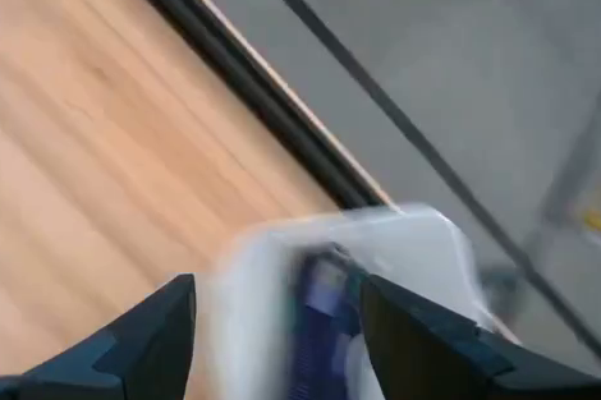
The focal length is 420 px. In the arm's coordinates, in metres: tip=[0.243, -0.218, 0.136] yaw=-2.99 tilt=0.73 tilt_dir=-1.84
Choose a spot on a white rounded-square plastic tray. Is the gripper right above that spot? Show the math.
White rounded-square plastic tray: pixel (420, 247)
Spot straight below the gripper: (173, 319)
Gap right in the picture ≈ 0.132 m
Gap up in the picture ≈ 0.041 m
Picture right, in the arm's axes = (cos(yaw), sin(yaw)) = (cos(-2.99), sin(-2.99)) = (-0.989, -0.151)
Picture up, in the arm's axes = (-sin(yaw), cos(yaw)) = (0.151, -0.989)
Move = gap right * picture right + gap up * picture up = 0.132 * (-0.989, -0.151) + 0.041 * (0.151, -0.989) = (-0.124, -0.060) m
Goal = tip + move = (0.243, -0.218) + (-0.124, -0.060) = (0.119, -0.278) m
Length of the move = sqrt((-0.124)^2 + (-0.060)^2) = 0.138 m
Lined up (within 0.02 m)? 0.138 >= 0.02, so no
